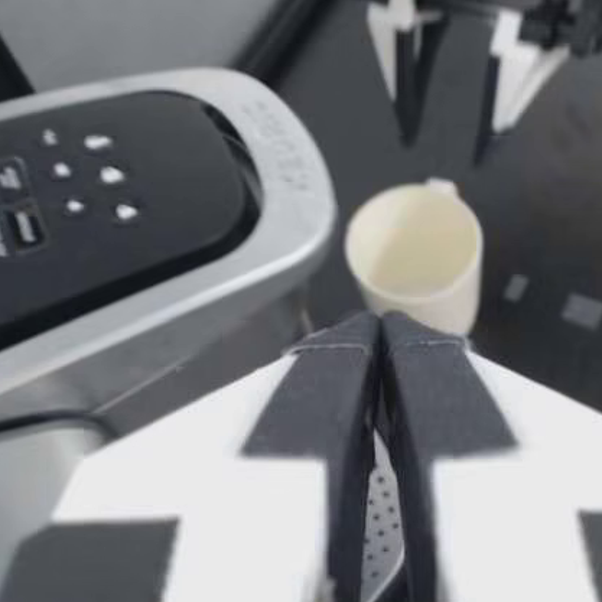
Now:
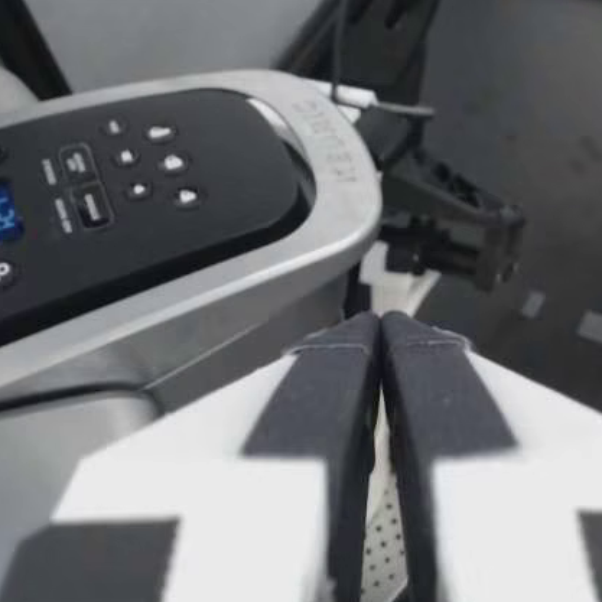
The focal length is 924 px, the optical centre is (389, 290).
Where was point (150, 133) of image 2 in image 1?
[87, 143]
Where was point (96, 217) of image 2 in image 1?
[28, 238]
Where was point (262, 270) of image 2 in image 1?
[207, 289]
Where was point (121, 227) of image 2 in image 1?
[57, 248]
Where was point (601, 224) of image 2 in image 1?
[584, 204]
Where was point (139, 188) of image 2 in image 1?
[75, 204]
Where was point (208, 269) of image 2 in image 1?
[150, 290]
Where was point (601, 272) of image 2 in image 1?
[584, 253]
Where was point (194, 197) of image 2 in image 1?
[133, 212]
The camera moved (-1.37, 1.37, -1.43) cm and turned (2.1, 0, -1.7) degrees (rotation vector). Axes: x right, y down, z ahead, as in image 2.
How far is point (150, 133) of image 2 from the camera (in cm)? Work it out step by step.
In image 1: (87, 143)
Lens distortion: small
With the camera's turn undone = (87, 143) rotated by (-2.1, 0, 1.7) degrees = (93, 169)
Disparity in x = 93 − 150 = -57 px
Pixels from centre = 93 − 389 = -296 px
Depth = (focal length × move right − pixels from centre × move ahead) / disparity = (924 × (-1.37) − (-296) × (-1.43)) / (-57) = (-1265.88 − 423.28) / (-57) = -1689.16 / (-57) = 29.6 cm
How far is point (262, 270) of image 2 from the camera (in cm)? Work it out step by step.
In image 1: (207, 289)
Lens distortion: small
With the camera's turn undone = (207, 289) rotated by (-2.1, 0, 1.7) degrees = (207, 317)
Disparity in x = 207 − 262 = -55 px
Pixels from centre = 207 − 389 = -182 px
Depth = (focal length × move right − pixels from centre × move ahead) / disparity = (924 × (-1.37) − (-182) × (-1.43)) / (-55) = (-1265.88 − 260.26) / (-55) = -1526.14 / (-55) = 27.7 cm
